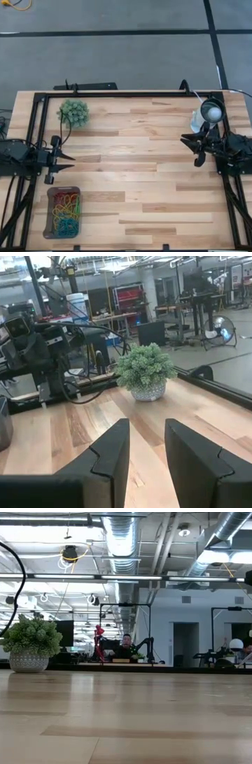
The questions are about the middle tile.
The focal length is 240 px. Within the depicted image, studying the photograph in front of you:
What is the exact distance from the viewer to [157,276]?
4111 mm

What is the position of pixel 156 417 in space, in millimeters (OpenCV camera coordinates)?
(67, 80, 531)

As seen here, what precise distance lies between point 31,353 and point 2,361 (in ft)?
0.27

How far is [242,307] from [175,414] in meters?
4.66

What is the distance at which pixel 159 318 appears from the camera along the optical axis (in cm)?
430.1

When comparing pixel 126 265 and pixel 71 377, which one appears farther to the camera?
pixel 126 265

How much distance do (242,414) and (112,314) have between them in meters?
3.80

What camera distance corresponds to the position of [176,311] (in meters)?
4.33

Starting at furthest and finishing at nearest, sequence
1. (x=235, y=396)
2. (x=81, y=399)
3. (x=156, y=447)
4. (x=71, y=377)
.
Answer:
(x=71, y=377), (x=81, y=399), (x=235, y=396), (x=156, y=447)

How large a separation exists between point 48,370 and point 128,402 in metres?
0.26

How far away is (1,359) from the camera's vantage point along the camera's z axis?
0.54 meters

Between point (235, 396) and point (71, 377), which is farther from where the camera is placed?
point (71, 377)

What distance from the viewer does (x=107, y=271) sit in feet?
12.85

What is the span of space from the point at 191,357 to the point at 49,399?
12.108 ft

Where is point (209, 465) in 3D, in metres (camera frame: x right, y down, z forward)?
(0.023, 0.023, 0.064)

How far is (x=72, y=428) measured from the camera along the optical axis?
553mm

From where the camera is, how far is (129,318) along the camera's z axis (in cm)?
418.4

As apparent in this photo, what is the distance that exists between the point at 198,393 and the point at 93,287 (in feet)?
12.22

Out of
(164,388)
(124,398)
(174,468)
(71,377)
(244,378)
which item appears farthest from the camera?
(244,378)

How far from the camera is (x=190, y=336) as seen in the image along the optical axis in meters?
4.57

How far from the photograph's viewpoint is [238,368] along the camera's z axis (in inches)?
130.13

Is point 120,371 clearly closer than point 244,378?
Yes

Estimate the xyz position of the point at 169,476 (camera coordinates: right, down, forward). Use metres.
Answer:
(0.064, 0.140, 0.349)
